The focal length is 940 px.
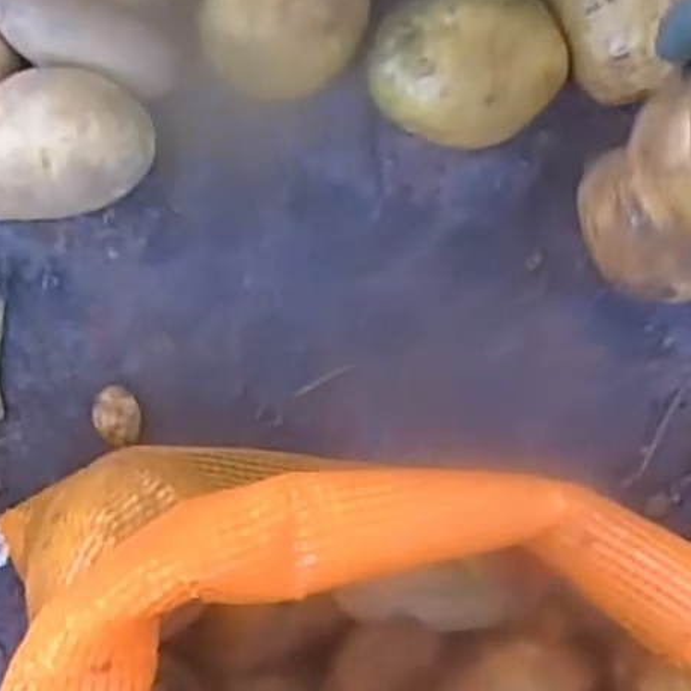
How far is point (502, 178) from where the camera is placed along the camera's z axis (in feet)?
1.601

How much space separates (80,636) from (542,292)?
297 mm

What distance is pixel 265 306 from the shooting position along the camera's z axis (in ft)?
1.597

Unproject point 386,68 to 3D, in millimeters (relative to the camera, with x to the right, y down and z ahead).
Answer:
(18, -124, 448)

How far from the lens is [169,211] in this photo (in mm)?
494

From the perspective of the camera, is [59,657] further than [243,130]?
No

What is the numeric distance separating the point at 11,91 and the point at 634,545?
1.107 ft

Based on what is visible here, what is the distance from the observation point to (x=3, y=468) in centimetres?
48.1

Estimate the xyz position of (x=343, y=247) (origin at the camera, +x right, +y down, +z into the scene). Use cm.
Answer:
(-0.1, -4.8, 48.8)

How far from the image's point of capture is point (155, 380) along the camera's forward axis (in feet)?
1.584

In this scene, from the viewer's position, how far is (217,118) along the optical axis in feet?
1.607

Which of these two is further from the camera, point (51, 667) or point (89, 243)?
point (89, 243)

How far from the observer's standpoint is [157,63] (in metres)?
0.479

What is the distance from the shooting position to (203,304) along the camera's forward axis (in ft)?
1.595

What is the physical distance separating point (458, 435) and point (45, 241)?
23.7cm

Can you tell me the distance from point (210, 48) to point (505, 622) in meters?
0.300

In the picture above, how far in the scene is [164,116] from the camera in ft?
1.608

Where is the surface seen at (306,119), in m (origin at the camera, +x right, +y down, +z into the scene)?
(-0.020, -0.112, 0.491)

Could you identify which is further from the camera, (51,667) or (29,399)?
(29,399)

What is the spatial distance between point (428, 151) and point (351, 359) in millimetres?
111

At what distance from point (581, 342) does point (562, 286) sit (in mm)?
30
